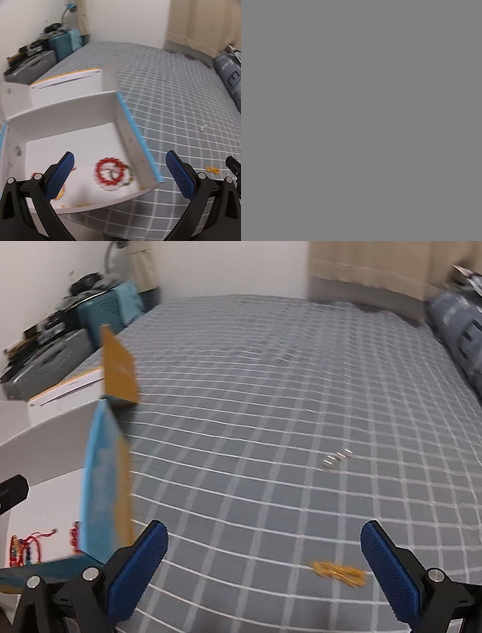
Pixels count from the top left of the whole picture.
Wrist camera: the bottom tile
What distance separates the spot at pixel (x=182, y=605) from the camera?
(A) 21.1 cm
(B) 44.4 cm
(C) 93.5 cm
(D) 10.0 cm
(A) 21.1 cm
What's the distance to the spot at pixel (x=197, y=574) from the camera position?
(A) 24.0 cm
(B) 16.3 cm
(A) 24.0 cm
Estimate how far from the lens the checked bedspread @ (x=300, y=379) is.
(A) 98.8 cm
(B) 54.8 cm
(B) 54.8 cm
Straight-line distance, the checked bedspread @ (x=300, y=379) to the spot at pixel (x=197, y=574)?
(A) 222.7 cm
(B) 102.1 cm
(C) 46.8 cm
(C) 46.8 cm
